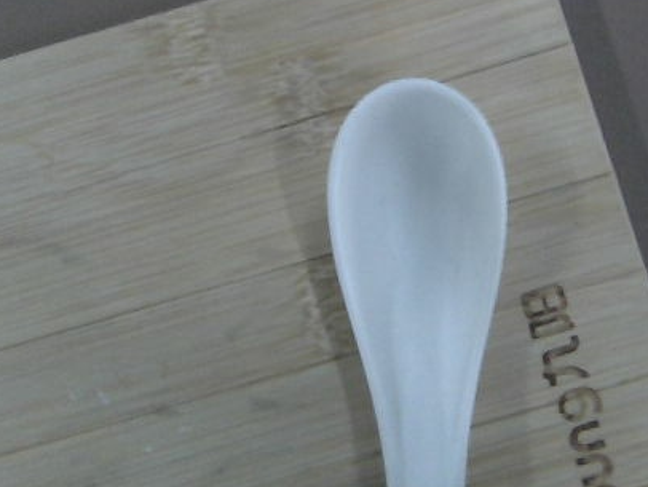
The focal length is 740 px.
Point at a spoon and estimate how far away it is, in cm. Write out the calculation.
Location: (417, 211)
Edges: (343, 296), (495, 296)
Apparent size = 495 - 343 = 152 px
Real size ≈ 3.1 cm
Distance = focal length * real size / apparent size = 740 * 3.1 / 152 = 15.1 cm
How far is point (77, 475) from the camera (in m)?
0.16
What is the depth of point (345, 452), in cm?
16.2
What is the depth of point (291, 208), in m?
0.17
